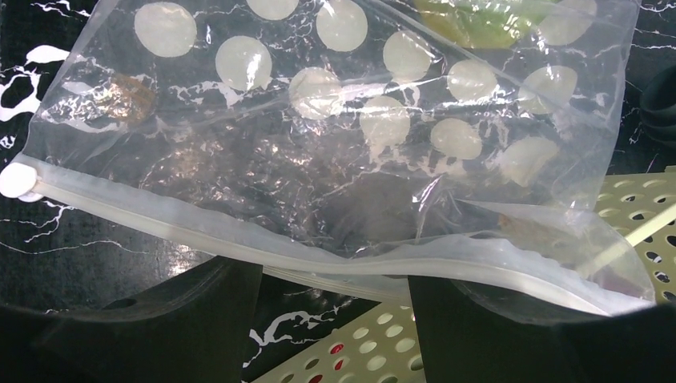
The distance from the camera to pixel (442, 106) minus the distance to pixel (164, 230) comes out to 27 millimeters.
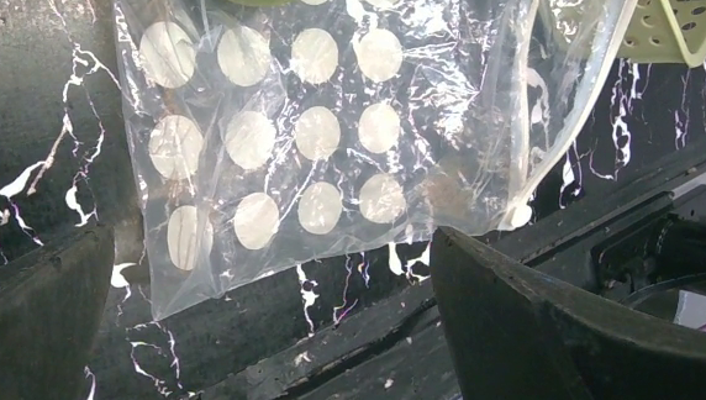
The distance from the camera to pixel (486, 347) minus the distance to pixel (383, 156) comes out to -204 millimeters.
